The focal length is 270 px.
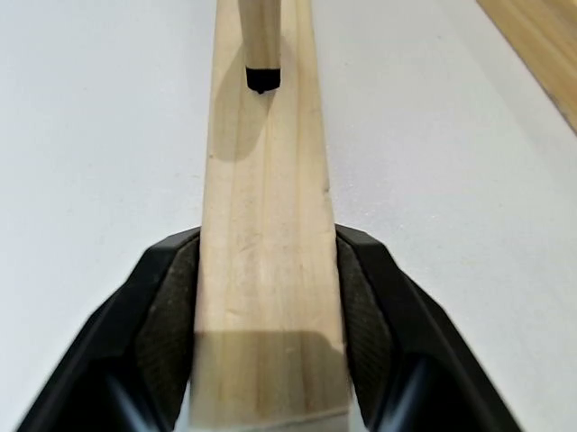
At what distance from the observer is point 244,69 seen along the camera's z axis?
106mm

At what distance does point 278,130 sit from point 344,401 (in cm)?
8.5

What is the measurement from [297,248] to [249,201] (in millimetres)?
22

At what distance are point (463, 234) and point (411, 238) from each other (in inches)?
0.87

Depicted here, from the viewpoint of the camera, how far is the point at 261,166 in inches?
3.64

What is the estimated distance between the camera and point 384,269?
0.066 m

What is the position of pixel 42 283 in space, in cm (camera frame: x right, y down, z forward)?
(-9.0, 2.1, 10.1)

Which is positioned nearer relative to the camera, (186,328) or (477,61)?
(186,328)

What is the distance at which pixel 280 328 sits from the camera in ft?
0.241

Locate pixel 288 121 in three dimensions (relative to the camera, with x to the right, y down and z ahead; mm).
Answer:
(1, -39, 99)

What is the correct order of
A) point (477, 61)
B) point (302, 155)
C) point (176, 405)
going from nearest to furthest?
point (176, 405) < point (302, 155) < point (477, 61)

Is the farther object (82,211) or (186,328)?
(82,211)

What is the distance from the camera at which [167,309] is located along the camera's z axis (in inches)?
2.53

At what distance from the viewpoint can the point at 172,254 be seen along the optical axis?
0.071 metres

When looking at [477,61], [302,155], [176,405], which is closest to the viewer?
[176,405]

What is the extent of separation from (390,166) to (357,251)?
66 millimetres

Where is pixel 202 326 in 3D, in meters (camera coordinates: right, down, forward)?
(-0.023, 0.027, 0.075)

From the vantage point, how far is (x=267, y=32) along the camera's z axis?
8.8cm

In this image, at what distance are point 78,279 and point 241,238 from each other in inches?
2.69

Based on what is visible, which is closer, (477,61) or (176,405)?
(176,405)

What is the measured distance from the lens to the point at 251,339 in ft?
0.238

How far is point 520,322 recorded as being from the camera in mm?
99
